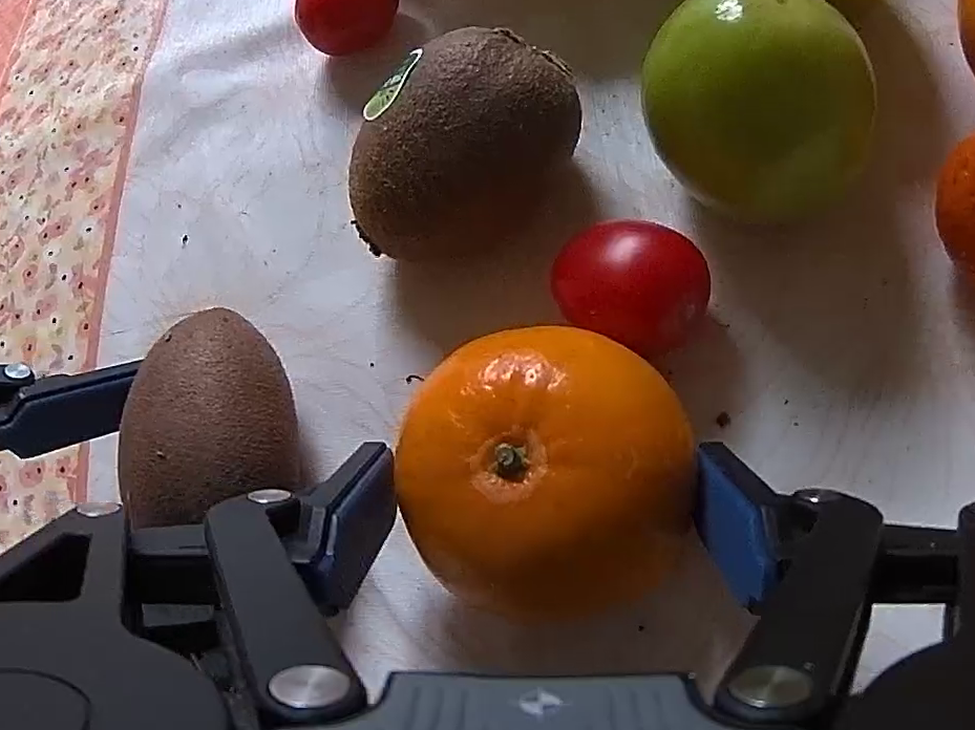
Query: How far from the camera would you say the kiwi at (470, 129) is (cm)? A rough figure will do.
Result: about 17 centimeters
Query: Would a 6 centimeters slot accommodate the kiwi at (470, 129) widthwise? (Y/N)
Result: Y
